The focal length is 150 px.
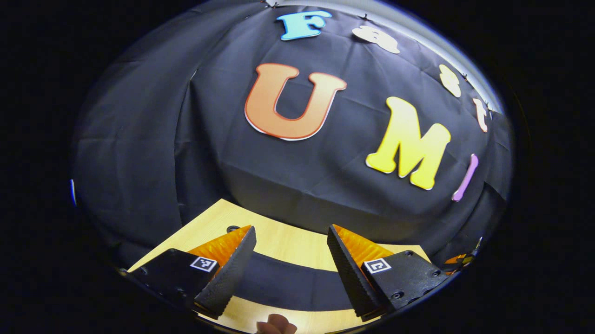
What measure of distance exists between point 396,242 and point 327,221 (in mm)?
392

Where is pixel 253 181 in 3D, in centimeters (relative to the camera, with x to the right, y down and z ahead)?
(-13.5, 4.3, 45.3)

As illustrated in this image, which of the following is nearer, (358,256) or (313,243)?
(358,256)

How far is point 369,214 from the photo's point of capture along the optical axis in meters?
0.452

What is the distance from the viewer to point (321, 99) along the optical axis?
0.391 m

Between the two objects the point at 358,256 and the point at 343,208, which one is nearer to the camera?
the point at 358,256

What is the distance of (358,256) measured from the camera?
3.09 inches

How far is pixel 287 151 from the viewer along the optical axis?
1.385ft

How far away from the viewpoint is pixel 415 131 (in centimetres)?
37.4

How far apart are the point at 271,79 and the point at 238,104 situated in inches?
5.50

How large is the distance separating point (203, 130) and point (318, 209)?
0.494m

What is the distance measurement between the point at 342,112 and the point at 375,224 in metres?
0.457

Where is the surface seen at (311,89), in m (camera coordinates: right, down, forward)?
(0.046, -0.277, 0.389)

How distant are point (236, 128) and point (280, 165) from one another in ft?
0.633

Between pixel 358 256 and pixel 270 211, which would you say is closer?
pixel 358 256

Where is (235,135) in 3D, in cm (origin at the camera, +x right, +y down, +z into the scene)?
(-18.8, -11.9, 42.1)

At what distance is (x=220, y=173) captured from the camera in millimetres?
463

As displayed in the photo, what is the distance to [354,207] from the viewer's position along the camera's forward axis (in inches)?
17.73

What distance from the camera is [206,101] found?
394 millimetres

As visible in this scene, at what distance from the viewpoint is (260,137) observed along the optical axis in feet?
1.378

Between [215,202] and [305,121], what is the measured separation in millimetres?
481
